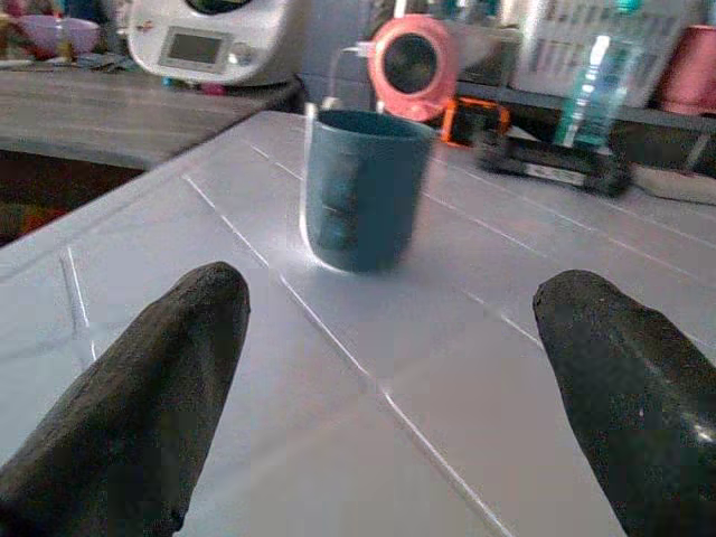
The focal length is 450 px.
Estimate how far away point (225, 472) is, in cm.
14.3
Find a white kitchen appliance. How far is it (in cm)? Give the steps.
Pixel: (207, 41)
Opposite edges: (129, 42), (302, 42)
Apparent size = 302 - 129 = 173 px
Real size ≈ 30.9 cm
Distance = focal length * real size / apparent size = 450 * 30.9 / 173 = 80.4 cm
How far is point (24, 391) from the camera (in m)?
0.164
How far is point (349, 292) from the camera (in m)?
0.246
